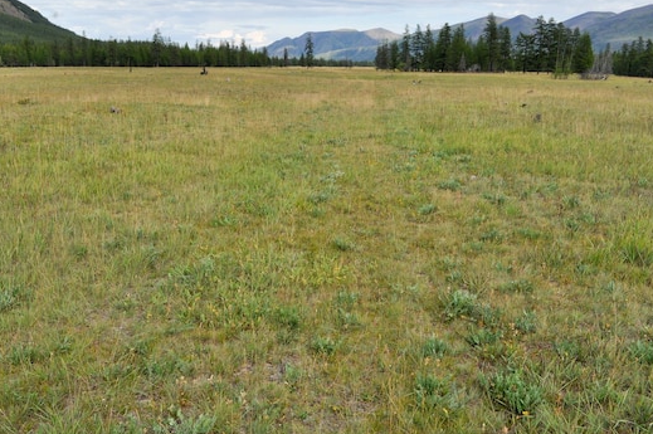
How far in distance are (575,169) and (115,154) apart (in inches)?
499

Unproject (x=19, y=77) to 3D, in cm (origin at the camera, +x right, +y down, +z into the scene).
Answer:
(-3483, -1584, 4543)

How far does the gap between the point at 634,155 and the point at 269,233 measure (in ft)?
36.8

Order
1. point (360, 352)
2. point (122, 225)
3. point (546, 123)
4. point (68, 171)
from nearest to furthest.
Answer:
point (360, 352) < point (122, 225) < point (68, 171) < point (546, 123)

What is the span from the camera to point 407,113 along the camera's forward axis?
841 inches

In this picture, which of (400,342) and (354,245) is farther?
(354,245)

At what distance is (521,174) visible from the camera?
11.2 metres

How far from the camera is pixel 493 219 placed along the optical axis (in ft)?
26.8

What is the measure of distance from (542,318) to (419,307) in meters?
1.35

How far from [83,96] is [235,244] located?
23.7 metres

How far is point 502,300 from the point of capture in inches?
211

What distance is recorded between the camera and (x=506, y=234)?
7389 millimetres

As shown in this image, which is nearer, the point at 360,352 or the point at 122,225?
the point at 360,352

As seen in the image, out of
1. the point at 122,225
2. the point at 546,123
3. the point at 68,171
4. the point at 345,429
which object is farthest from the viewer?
the point at 546,123

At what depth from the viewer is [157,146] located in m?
13.2

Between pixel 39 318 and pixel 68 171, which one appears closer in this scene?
pixel 39 318

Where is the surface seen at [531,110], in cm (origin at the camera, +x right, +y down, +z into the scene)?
(1026, -539, 2137)

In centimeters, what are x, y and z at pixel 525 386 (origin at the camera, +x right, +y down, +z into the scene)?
(174, 149, 383)

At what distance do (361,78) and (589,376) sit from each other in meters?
61.7

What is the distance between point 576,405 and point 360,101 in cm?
2485

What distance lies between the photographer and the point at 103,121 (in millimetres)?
16871

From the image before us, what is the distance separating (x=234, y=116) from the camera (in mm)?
20271

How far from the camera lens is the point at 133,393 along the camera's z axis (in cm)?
371
